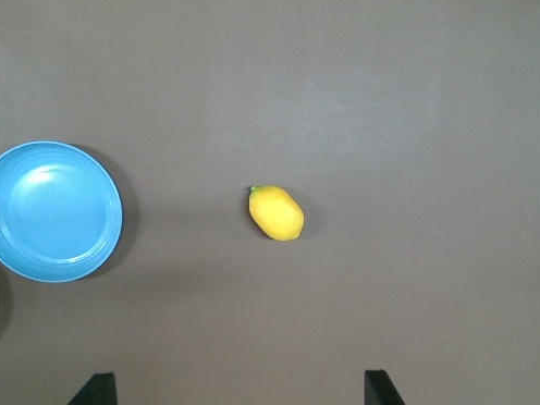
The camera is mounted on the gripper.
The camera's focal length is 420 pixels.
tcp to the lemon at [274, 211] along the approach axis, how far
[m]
0.415 m.
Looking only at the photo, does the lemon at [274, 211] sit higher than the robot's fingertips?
Yes.
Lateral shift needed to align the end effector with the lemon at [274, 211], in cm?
Right by 2.2 cm.
